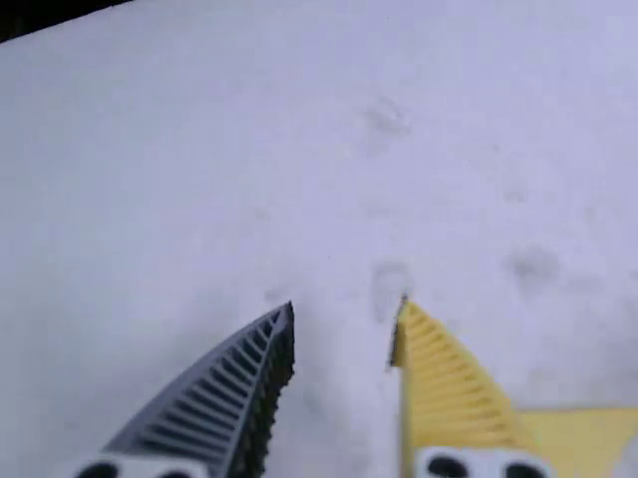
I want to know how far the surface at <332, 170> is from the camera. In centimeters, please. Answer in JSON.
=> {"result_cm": 19}
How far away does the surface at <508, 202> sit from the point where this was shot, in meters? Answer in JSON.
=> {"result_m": 0.18}
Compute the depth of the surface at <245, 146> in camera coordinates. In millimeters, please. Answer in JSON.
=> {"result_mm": 201}
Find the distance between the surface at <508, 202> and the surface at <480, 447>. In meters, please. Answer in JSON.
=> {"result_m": 0.12}
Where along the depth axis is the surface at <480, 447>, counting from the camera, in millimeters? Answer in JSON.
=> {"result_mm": 81}
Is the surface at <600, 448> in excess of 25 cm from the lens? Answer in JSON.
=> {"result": false}
